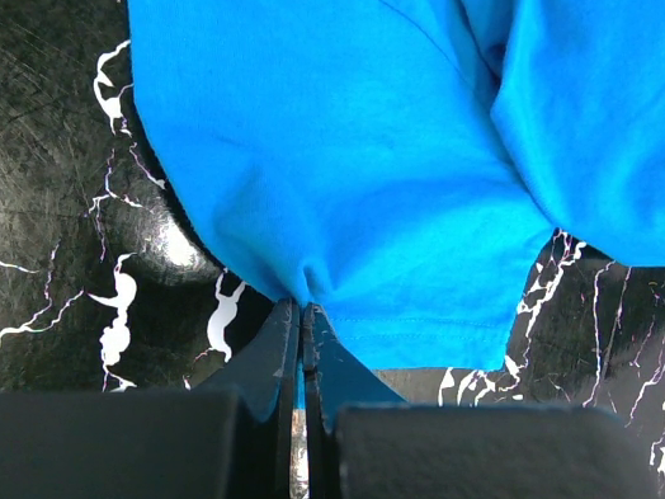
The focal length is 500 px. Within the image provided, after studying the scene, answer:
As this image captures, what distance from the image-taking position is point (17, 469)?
30 millimetres

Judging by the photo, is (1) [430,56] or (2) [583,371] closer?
(1) [430,56]

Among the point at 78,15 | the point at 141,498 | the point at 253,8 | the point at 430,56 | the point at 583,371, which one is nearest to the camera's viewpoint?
the point at 141,498

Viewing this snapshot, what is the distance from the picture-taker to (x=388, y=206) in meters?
0.18

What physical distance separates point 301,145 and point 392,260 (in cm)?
5.2

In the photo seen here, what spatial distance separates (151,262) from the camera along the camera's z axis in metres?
0.15

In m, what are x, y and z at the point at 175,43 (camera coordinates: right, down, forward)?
(-0.048, -0.063, 0.149)

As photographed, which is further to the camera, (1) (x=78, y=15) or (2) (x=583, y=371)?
(2) (x=583, y=371)

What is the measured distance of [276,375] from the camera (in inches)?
3.48

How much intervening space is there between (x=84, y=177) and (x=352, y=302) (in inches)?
3.85

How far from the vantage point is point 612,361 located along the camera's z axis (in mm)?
267

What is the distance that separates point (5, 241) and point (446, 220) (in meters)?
0.15

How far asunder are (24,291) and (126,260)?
0.03 metres

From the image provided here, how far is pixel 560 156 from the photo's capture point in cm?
20.2

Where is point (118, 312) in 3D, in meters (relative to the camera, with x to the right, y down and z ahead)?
(-0.066, 0.020, 0.149)

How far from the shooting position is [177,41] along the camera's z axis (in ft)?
0.49

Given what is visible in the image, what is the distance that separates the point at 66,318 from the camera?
142mm

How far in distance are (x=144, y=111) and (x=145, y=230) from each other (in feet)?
0.12

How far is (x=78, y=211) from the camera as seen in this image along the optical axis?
14.1 cm

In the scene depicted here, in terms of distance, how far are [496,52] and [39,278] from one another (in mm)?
178

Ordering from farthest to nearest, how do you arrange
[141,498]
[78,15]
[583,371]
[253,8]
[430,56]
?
[583,371] → [430,56] → [253,8] → [78,15] → [141,498]

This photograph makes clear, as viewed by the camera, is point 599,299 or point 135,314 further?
point 599,299

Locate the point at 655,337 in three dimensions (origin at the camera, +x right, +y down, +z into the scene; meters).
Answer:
(0.181, 0.049, 0.284)
